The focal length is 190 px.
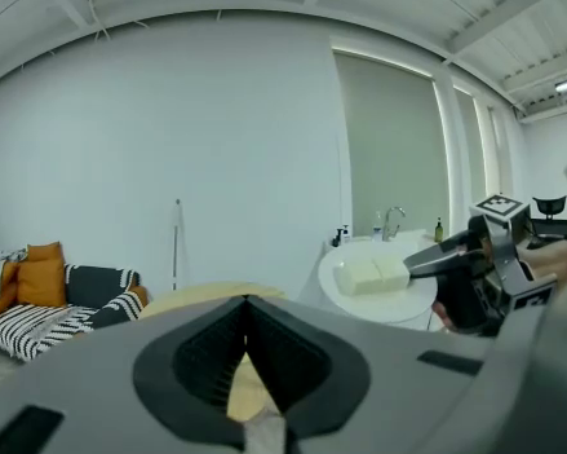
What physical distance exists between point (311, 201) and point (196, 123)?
948 millimetres

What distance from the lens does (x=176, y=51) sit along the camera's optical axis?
963mm

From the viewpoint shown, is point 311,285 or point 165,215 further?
point 311,285

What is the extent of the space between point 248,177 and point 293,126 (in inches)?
19.12

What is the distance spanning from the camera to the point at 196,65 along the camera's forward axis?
1.024 m

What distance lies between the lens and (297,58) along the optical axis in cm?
119.0

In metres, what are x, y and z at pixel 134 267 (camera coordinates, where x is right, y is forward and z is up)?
(-1.024, 1.125, -0.314)

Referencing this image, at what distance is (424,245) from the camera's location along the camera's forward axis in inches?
57.84

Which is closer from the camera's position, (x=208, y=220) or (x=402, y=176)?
(x=208, y=220)

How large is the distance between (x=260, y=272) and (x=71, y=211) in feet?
4.968

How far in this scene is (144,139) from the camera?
1.020m

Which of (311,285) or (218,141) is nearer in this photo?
(218,141)

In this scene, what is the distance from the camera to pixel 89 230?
1.005 metres

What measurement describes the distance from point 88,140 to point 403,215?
243.0cm

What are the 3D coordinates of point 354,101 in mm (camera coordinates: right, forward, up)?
(599, 1348, 966)

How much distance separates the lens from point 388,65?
1397mm

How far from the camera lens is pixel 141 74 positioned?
36.54 inches

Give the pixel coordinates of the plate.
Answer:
(381,308)
